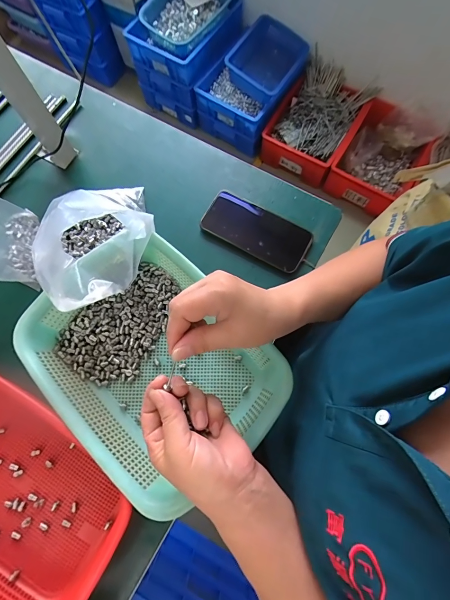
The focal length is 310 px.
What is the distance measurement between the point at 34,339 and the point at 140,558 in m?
0.295

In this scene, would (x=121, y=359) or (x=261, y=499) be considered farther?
(x=121, y=359)

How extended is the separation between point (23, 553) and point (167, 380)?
29.6 cm

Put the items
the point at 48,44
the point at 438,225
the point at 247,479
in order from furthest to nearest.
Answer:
1. the point at 48,44
2. the point at 438,225
3. the point at 247,479

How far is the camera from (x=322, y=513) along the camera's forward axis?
24.1cm

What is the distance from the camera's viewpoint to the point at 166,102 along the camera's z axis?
4.978 ft

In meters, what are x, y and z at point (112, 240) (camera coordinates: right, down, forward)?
(-0.142, -0.075, 0.392)

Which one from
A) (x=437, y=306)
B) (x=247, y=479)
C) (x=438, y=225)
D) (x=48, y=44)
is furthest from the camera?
(x=48, y=44)

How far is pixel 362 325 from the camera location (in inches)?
11.41

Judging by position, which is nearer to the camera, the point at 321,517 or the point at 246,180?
the point at 321,517

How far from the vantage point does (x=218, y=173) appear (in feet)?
1.663

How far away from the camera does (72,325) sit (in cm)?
41.5

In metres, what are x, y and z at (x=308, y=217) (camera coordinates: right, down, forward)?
(0.130, -0.128, 0.481)

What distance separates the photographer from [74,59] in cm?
164.7

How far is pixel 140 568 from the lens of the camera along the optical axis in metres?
0.367

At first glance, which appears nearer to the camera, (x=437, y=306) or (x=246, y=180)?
(x=437, y=306)

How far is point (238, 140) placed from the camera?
1.434m

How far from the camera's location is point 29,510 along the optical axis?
37.2 cm

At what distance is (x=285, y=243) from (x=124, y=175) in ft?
0.954

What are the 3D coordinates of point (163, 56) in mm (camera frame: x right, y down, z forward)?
(-248, -976, 1242)

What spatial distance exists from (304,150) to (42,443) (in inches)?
51.27

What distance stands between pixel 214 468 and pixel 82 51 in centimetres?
194.1

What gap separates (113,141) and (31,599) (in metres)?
0.634
